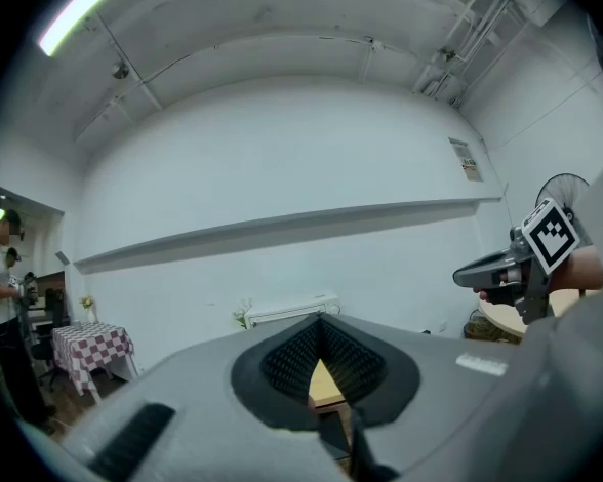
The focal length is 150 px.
From the camera's point of view, is the toaster oven at (289, 312) or the spot at (358, 118) farther away? Answer in a sentence.
Between the spot at (358, 118) and the toaster oven at (289, 312), the object deeper in the scene is the spot at (358, 118).

Quick one: depth of the spot at (433, 317) (centimetres)? Answer in a sentence.
From the look of it, the spot at (433, 317) is 96.0 cm from the camera.

Distance of the spot at (244, 248) relative to the spot at (433, 317) (centimetres)? Answer in a sentence.
As the crow flies, the spot at (433, 317) to the spot at (244, 248) is 160.8 cm.

What's the range from the camera to the spot at (432, 199) (centimetres)? Answer in a sentence.
The spot at (432, 199) has a depth from the camera of 94.7 cm.

Can you tell how far the spot at (216, 178) is from the camera (centimetres)? Answer in a sentence.
The estimated depth of the spot at (216, 178) from the camera is 95.9 cm.

Quick one: depth of the spot at (244, 248) (centimetres)? Answer in a sentence.
Measured from the camera, the spot at (244, 248) is 105.0 cm away.

Find the depth of the spot at (392, 302). (in centimetres) Answer in a sentence.
In camera coordinates, the spot at (392, 302) has a depth of 99.1 cm.

Find the distance between the spot at (195, 229) and the camera. (in centimetres) Answer in a sentence.
The estimated depth of the spot at (195, 229) from the camera is 90.9 cm.

